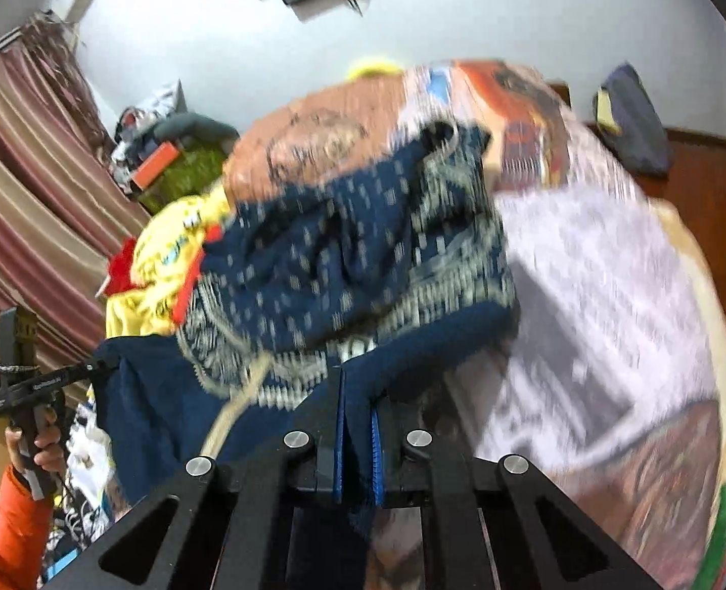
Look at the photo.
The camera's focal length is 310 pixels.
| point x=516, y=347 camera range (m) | 0.21 |
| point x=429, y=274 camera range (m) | 0.28 |
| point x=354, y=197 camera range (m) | 0.32 |
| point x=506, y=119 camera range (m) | 0.44 |
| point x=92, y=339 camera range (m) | 1.28 |
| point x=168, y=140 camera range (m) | 1.22 |
